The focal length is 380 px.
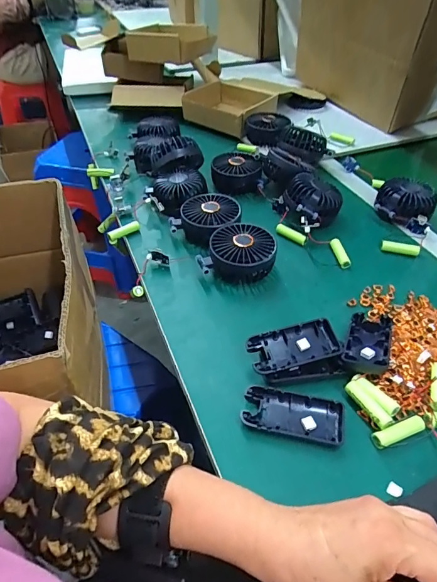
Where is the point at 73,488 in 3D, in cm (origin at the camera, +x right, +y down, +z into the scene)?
(-9.3, 12.7, 24.7)

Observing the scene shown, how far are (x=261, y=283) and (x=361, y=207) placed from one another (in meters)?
0.248

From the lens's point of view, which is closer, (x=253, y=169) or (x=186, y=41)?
(x=253, y=169)

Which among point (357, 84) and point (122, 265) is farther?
point (122, 265)

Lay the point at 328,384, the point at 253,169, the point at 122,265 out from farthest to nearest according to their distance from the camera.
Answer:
the point at 122,265
the point at 253,169
the point at 328,384

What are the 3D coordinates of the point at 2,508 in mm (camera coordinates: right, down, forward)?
(-149, 151, 265)

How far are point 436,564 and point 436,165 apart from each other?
0.942m

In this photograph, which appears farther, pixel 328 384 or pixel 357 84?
pixel 357 84

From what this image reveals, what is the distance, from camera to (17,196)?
561mm

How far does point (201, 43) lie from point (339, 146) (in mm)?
392

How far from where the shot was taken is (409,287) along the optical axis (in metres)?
0.495

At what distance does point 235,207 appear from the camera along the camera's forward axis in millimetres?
559

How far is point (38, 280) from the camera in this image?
2.199ft

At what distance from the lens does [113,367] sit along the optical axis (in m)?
0.674

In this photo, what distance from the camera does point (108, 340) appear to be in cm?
71.4

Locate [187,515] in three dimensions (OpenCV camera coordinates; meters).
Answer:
(-0.020, 0.145, 0.248)

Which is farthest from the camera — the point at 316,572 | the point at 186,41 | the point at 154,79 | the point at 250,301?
the point at 154,79

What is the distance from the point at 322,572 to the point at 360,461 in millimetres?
143

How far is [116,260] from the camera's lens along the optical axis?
4.495ft

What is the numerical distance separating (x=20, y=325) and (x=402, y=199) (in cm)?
63.3

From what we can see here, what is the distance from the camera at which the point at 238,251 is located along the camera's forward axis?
488mm

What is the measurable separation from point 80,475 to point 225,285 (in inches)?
11.74

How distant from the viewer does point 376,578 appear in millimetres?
225
